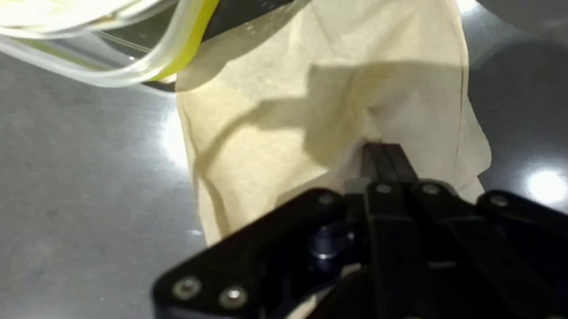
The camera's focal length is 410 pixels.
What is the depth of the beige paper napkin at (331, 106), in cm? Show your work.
Actual span ≈ 15.6 cm
Edges: (185, 138), (467, 77)
Apparent span = √((467 − 185)² + (138 − 77)²) = 289 px
Depth = focal length × actual span ÷ apparent span = 410 × 15.6 ÷ 289 = 22.1 cm
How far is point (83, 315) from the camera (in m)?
0.23
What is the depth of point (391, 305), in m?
0.07
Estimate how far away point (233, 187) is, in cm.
22.0
